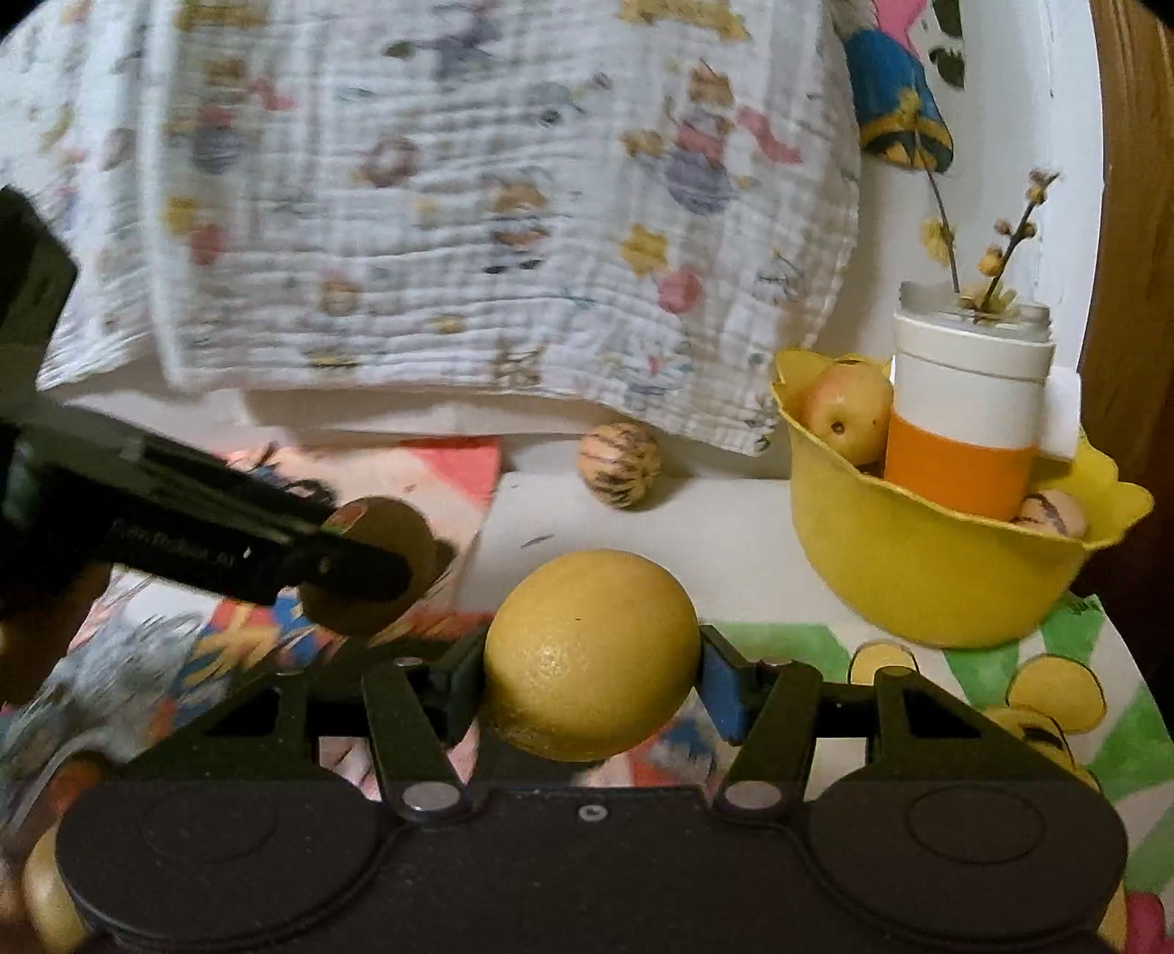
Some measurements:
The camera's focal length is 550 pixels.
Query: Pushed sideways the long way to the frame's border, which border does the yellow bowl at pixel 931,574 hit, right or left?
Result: left
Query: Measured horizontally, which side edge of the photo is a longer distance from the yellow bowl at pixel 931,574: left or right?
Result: left
